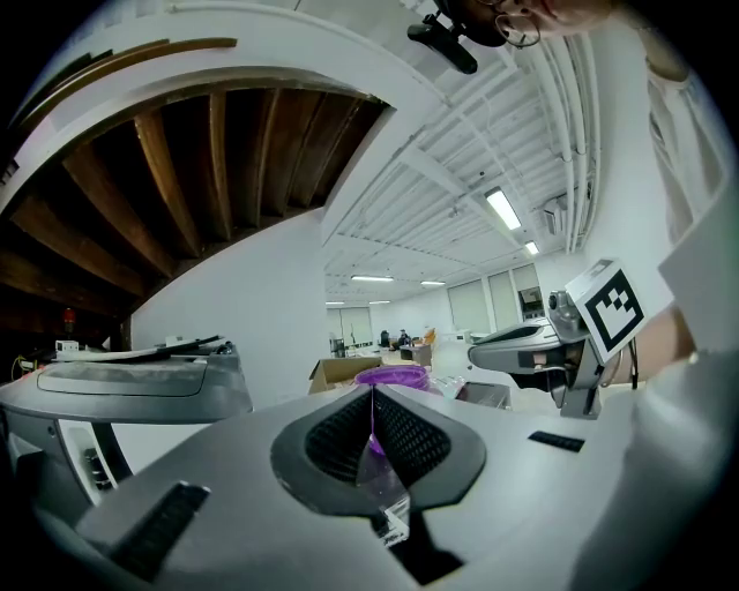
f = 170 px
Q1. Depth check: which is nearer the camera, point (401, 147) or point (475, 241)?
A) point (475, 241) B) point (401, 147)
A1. B)

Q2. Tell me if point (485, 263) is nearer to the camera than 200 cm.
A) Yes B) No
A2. B)

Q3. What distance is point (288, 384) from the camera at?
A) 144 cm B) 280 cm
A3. A)

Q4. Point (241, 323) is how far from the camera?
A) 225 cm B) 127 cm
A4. B)

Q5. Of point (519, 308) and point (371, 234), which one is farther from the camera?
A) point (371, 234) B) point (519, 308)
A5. B)

